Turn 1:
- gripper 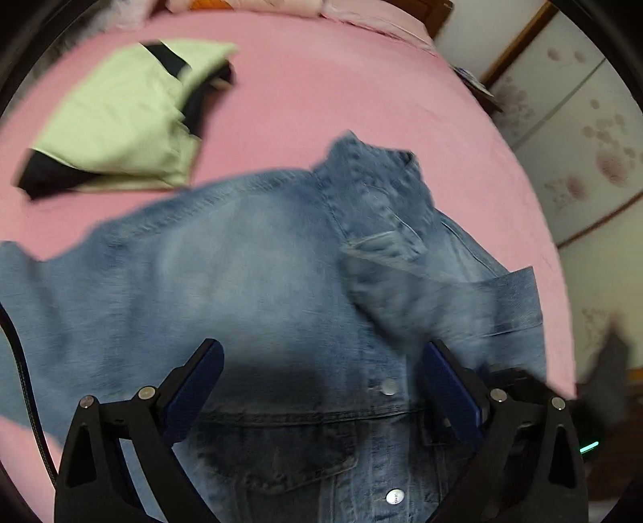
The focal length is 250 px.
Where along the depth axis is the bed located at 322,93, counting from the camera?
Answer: 32.1 centimeters
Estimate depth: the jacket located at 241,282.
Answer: 17.9 centimeters
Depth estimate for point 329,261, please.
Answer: 20.8 centimeters
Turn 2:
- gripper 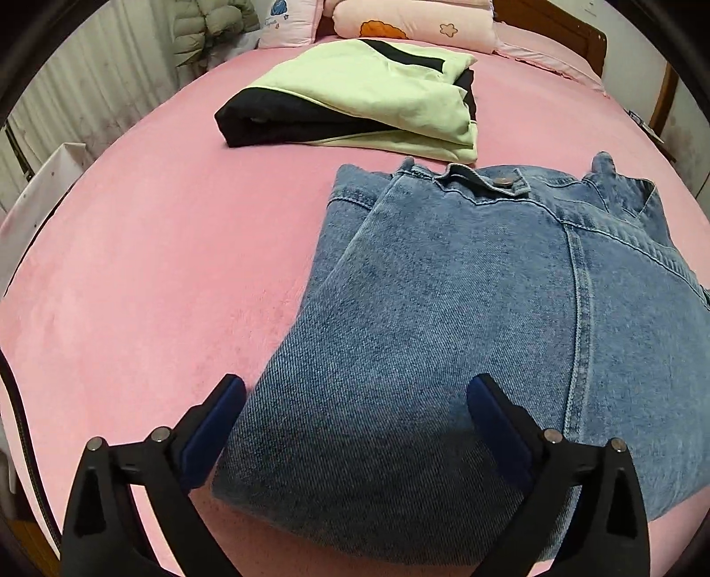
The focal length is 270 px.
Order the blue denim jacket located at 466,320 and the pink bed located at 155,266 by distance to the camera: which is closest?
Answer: the blue denim jacket
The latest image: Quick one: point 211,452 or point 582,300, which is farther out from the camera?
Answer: point 582,300
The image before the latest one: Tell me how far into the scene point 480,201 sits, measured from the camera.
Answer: 32.8 centimeters
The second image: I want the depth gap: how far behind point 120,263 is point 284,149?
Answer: 5.0 centimeters
